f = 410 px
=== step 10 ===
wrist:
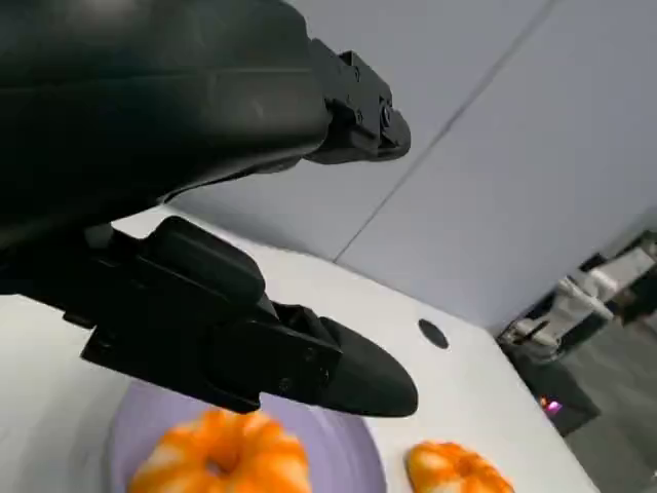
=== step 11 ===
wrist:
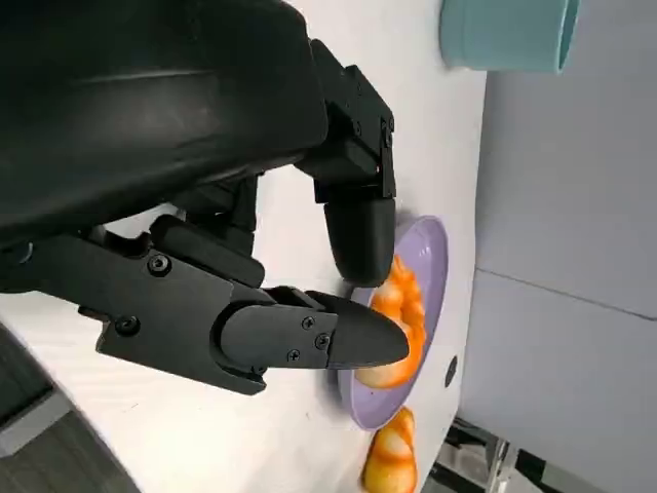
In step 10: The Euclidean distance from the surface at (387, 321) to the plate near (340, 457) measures 23.2 centimeters.
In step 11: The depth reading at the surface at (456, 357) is 66.6 centimeters.
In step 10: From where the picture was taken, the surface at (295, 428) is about 30.9 centimeters away.
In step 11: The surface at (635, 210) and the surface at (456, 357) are 34.2 centimeters apart.
